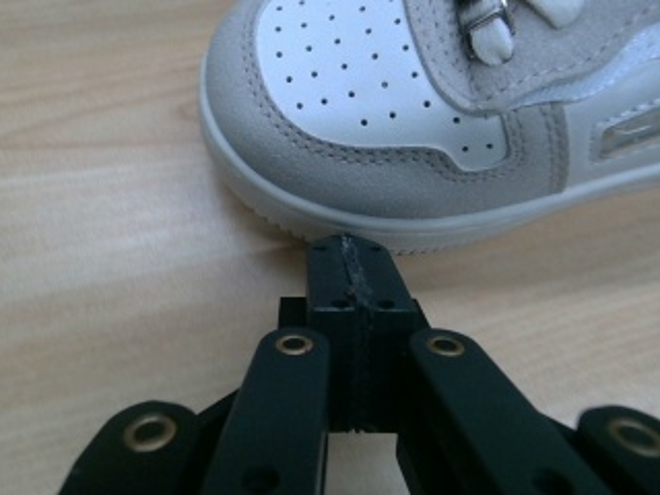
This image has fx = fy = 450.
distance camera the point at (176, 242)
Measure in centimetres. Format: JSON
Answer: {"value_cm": 16.1}
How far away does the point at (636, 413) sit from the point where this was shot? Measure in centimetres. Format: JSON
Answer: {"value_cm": 6.2}
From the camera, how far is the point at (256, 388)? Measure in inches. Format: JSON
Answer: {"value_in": 2.4}
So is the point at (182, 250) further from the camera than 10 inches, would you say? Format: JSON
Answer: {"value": false}
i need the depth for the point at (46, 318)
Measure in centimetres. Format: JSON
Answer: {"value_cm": 14.4}
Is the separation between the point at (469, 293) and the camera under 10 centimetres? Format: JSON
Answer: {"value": false}
